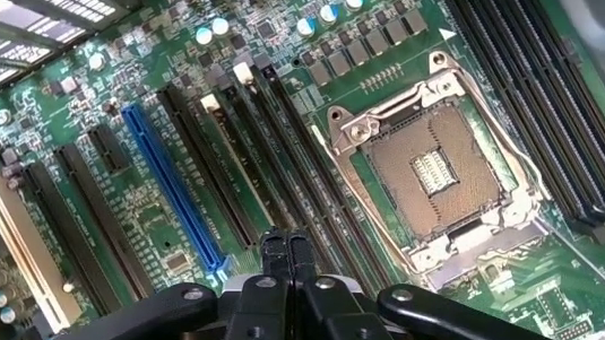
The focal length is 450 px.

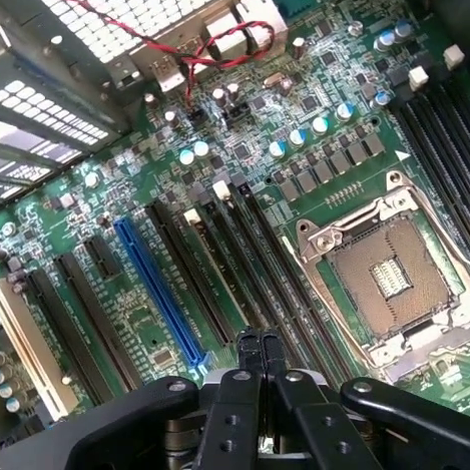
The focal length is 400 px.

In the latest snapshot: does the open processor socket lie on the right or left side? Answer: right
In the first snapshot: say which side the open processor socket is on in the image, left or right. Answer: right
